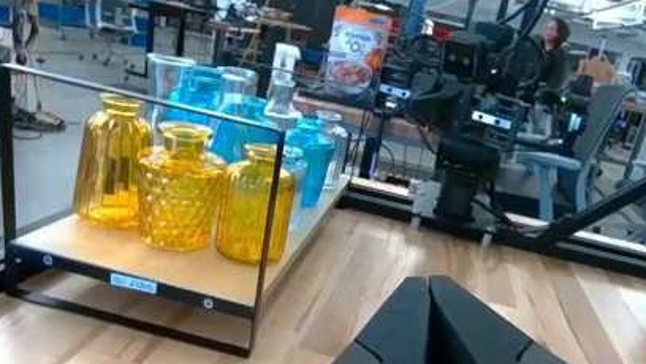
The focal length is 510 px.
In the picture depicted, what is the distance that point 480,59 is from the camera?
1.930 ft

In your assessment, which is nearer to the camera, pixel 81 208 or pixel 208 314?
pixel 208 314

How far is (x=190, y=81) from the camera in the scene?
1.838ft

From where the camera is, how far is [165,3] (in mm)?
4895

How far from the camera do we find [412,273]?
1.941ft

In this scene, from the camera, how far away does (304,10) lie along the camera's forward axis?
441.2 centimetres

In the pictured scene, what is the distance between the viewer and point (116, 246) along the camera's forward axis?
1.458ft

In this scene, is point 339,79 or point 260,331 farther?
point 339,79

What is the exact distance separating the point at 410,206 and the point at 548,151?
54.93 inches

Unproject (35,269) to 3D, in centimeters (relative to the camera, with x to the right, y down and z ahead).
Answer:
(-23.5, 7.3, 44.8)

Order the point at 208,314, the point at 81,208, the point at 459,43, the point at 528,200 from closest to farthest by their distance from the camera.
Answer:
the point at 208,314, the point at 81,208, the point at 459,43, the point at 528,200

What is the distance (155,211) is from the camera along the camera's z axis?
0.450m

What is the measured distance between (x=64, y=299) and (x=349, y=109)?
1468mm

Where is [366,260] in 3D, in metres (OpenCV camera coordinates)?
(0.053, 0.094, 0.607)

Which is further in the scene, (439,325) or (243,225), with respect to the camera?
(243,225)

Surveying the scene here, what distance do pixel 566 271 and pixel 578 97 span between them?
125.5 centimetres

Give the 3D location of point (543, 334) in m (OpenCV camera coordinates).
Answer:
(0.229, 0.158, 0.499)

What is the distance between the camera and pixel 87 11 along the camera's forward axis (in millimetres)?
5094

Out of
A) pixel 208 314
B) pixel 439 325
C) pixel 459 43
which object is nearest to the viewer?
pixel 439 325

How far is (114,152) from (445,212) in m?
0.466

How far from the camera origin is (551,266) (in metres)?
0.687

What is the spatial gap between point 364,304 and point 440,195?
0.299 metres

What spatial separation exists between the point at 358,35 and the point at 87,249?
1.604 metres
